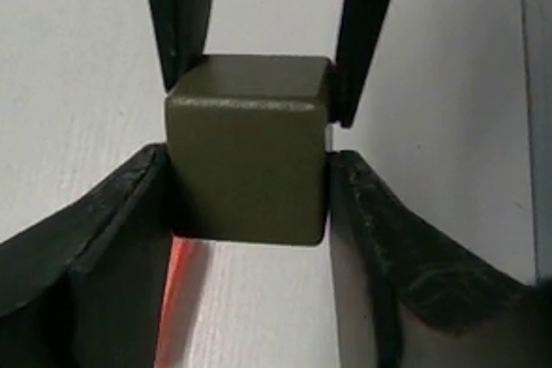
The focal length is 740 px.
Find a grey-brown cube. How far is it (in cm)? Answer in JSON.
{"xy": [246, 117], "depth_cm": 13.2}
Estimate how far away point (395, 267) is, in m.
0.085
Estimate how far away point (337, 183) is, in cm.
12.6
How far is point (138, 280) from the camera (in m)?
0.111
